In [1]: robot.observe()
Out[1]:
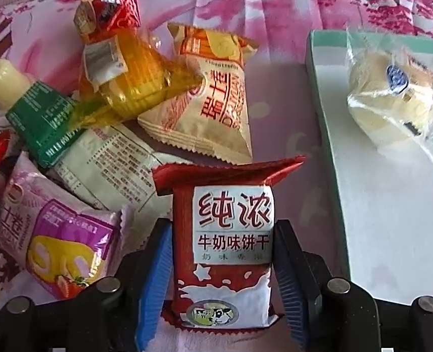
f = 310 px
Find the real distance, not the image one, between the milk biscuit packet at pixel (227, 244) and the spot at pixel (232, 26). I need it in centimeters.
20 centimeters

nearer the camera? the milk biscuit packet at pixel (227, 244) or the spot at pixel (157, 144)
the milk biscuit packet at pixel (227, 244)

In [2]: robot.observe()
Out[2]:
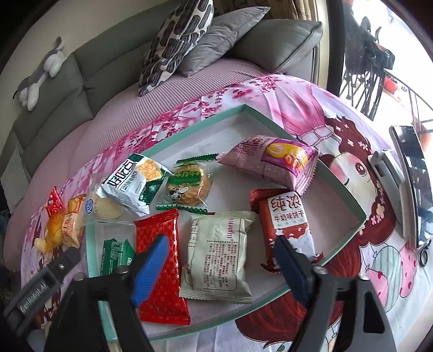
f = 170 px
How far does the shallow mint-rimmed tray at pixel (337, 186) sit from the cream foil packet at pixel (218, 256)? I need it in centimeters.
13 centimeters

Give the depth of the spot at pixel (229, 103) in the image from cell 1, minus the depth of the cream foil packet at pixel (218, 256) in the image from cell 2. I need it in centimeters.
3 centimeters

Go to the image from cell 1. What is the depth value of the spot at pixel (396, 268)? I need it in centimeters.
14 centimeters

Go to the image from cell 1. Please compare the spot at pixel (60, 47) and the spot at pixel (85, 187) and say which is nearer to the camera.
the spot at pixel (85, 187)

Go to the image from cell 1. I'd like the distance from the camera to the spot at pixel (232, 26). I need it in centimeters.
24 centimeters

